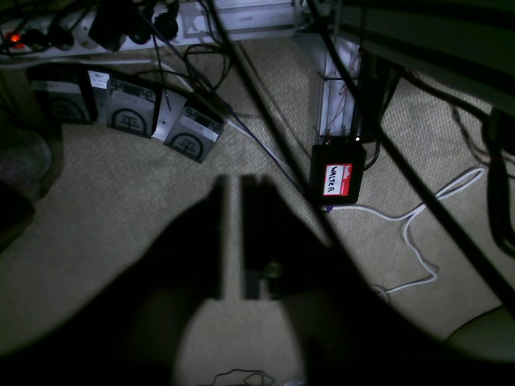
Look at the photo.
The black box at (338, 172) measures 10 cm across.
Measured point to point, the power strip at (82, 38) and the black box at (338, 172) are 49 cm apart.
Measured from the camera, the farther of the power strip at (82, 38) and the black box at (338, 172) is the black box.
